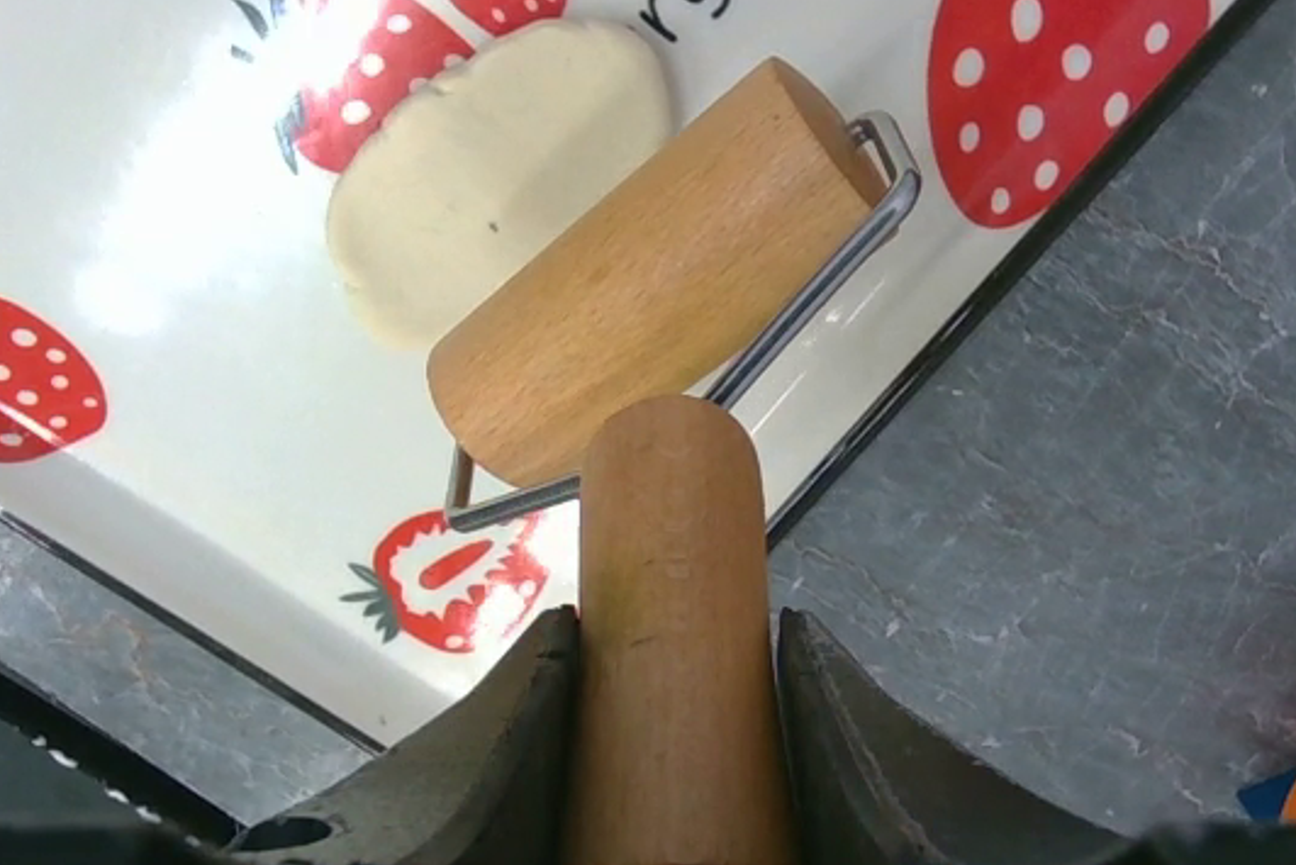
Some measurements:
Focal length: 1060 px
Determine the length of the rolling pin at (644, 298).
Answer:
9.6 centimetres
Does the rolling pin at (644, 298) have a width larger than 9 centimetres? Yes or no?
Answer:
No
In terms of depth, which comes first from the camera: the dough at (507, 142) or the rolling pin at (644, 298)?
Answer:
The rolling pin
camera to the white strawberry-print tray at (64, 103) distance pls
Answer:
26.0 centimetres
